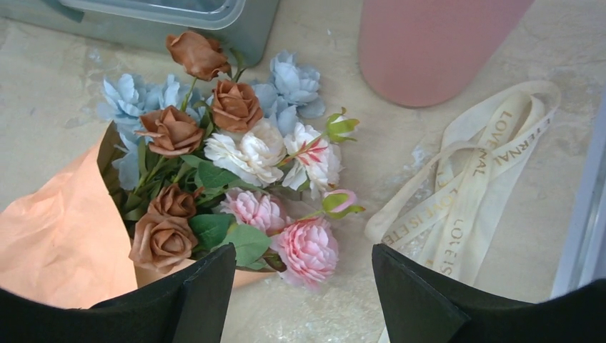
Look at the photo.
Input: Is a small rightward camera yaw a good way to centre the beige printed ribbon seen at (465,193)?
Output: yes
Input: To stop the metal rail seen at (586,214) from being pushed sideways into the beige printed ribbon seen at (465,193), which side of the metal rail seen at (586,214) should a stopper go on, right or left, as the camera sees it?
Output: left
Input: Which thirds line could the metal rail seen at (586,214) reach without crossing the centre of the frame: right or left?
Output: right
